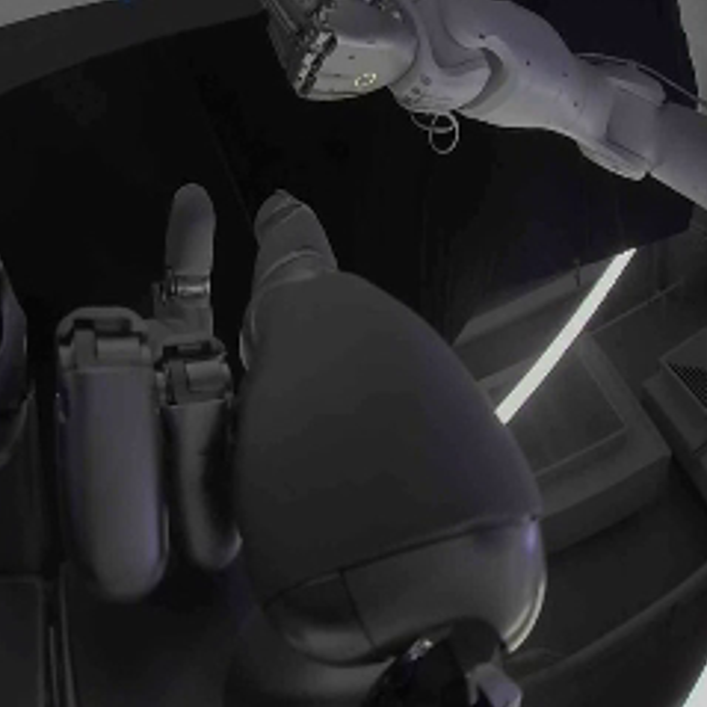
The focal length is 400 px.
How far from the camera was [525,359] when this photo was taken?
3.069 m

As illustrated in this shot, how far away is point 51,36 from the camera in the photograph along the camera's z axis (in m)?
0.230

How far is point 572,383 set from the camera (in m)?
2.841

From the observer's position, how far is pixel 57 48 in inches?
10.09

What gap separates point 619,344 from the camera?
9.102 feet

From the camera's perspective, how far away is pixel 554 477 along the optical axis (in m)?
2.385

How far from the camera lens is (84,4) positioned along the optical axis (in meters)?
0.222

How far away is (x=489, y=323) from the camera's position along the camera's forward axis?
132.41 inches

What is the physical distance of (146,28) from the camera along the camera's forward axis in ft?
1.243
